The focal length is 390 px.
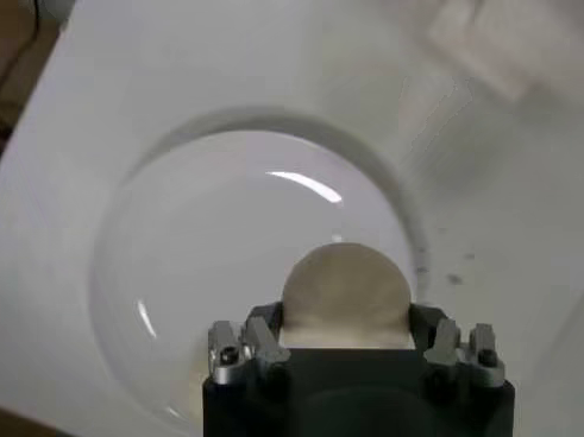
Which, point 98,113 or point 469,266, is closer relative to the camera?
point 98,113

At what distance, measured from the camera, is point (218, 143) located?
361 mm

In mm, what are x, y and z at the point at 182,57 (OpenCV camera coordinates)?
(-100, -148, 368)

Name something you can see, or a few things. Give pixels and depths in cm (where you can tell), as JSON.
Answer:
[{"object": "bun", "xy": [344, 295]}, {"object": "plate", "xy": [181, 261], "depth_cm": 40.1}]

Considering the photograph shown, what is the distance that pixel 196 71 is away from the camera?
1.216 feet

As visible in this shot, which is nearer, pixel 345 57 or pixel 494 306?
pixel 345 57

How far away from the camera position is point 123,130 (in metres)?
0.38

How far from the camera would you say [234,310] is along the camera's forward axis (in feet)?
1.35

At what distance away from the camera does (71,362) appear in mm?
422

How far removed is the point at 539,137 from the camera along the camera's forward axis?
386mm

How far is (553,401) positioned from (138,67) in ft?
1.92

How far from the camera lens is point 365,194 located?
1.208ft

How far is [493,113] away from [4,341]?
546mm

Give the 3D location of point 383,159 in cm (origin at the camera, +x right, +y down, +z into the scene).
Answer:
(9.3, -6.0, 38.8)

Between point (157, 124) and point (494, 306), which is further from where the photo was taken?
point (494, 306)

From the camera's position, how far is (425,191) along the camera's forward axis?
395mm

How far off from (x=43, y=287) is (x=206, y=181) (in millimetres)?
197

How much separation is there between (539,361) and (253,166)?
1.311 ft
